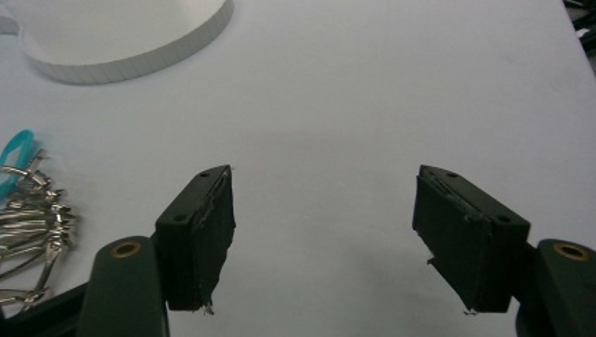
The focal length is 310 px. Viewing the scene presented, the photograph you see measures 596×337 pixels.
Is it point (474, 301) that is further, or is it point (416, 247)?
point (416, 247)

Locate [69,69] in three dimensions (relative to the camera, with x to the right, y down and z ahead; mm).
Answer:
(-158, -68, 210)

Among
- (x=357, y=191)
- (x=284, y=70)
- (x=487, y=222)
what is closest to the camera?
(x=487, y=222)

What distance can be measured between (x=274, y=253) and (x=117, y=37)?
20.5 cm

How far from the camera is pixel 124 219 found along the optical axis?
5.87 inches

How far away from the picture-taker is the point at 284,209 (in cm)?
14.6

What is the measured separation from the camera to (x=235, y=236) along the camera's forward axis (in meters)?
0.140

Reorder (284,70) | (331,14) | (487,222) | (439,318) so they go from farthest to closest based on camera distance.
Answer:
1. (331,14)
2. (284,70)
3. (439,318)
4. (487,222)

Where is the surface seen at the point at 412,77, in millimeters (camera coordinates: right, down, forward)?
(73, -57, 193)

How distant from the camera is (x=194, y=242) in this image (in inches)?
2.61

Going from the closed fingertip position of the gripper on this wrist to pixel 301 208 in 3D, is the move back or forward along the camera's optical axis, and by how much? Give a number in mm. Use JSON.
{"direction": "forward", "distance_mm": 33}

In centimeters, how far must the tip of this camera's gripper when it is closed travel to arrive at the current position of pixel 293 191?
4.1

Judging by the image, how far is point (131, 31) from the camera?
229mm

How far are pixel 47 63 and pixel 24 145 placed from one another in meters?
0.075

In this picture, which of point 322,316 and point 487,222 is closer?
point 487,222

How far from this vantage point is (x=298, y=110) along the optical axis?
0.184m

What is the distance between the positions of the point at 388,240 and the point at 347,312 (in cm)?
3.5

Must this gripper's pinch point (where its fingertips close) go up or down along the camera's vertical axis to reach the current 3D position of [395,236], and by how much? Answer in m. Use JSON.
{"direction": "down", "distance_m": 0.024}

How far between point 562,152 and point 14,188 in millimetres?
280

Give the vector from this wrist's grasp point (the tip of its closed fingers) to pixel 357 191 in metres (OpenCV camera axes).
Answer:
(0.020, 0.005, 0.036)

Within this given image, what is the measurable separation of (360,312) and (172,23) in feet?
0.770

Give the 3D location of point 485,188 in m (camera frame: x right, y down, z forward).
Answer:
(0.089, 0.010, 0.144)

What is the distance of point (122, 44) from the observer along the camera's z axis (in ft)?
0.718

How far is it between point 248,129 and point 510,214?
137mm

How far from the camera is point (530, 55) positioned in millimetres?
198

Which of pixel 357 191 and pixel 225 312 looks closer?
pixel 225 312

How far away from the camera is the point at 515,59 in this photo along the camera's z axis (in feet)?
0.644
